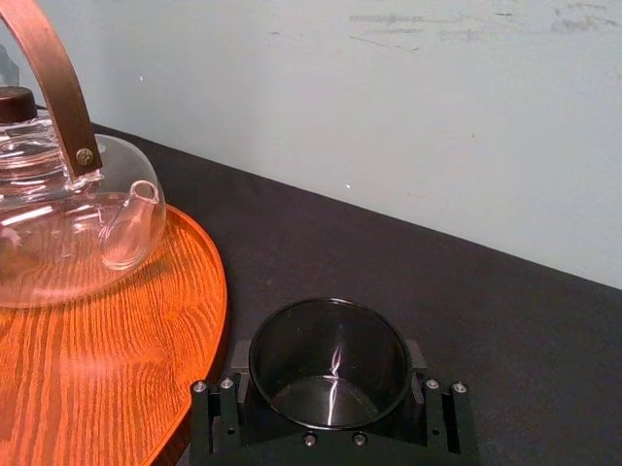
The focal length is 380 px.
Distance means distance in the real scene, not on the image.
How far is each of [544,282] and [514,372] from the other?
0.104 metres

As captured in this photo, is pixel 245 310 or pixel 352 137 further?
pixel 352 137

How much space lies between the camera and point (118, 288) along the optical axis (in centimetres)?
27.0

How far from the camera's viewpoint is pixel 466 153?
313 mm

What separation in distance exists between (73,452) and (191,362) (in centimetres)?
6.7

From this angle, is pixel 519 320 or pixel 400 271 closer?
pixel 519 320

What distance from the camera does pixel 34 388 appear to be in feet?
0.669

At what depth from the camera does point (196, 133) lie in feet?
1.514

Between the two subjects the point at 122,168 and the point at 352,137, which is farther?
the point at 352,137

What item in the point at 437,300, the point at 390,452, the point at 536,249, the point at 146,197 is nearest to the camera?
the point at 390,452

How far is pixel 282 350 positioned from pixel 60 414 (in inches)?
4.69

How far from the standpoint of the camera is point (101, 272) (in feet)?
0.797

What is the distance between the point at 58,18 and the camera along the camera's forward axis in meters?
0.500

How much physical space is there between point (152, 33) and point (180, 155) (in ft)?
0.451

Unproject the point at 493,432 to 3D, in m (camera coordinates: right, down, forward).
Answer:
(0.093, 0.100, 0.196)

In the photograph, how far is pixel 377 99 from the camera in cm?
32.9

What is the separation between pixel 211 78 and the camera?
0.410m

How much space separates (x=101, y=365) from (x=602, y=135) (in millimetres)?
355

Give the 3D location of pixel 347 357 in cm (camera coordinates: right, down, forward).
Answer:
(1.7, 5.9, 18.8)

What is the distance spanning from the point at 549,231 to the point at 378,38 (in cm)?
20.9

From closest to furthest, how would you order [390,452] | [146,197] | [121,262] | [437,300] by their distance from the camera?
[390,452] → [146,197] → [121,262] → [437,300]

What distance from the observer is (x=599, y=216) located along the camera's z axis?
28.6cm

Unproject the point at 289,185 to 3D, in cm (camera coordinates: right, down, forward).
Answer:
(-2.6, -5.8, 42.0)
